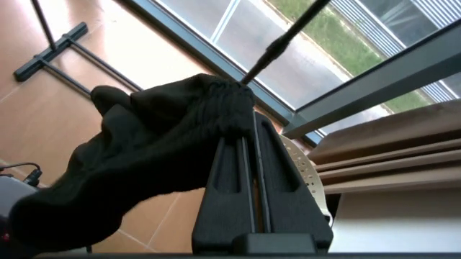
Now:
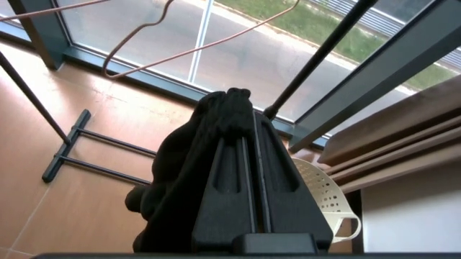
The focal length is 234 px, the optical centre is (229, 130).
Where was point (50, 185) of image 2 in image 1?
[20, 85]
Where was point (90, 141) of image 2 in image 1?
[79, 56]
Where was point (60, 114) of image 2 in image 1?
[56, 17]
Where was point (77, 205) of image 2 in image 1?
[44, 112]
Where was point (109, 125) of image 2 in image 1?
[104, 48]
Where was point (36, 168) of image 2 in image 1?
[11, 61]
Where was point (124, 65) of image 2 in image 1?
out of view
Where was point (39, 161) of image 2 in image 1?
[18, 56]
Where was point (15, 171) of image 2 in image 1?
out of view
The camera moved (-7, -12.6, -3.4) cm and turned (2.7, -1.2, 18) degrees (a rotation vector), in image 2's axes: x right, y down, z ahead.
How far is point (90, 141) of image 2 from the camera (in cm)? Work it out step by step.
Match in image 1: (79, 56)
Lens distortion: small
Corrected for the turn = (79, 56) rotated by (-2.7, 1.2, -18) degrees = (74, 116)
Shift in y = 116 - 141 = -25 px
Pixels from centre = 116 - 130 = -14 px
Depth = (focal length · move down - pixels from centre · move ahead) / shift = (234 · (-12.6) - (-14) · (-3.4)) / (-25) = (-2948.4 - 47.6) / (-25) = -2996 / (-25) = 119.8 cm
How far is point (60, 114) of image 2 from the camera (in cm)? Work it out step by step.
Match in image 1: (56, 17)
Lens distortion: small
Corrected for the turn = (56, 17) rotated by (-2.7, 1.2, -18) degrees = (42, 88)
Shift in y = 88 - 114 = -26 px
Pixels from centre = 88 - 130 = -42 px
Depth = (focal length · move down - pixels from centre · move ahead) / shift = (234 · (-12.6) - (-42) · (-3.4)) / (-26) = (-2948.4 - 142.8) / (-26) = -3091.2 / (-26) = 118.9 cm
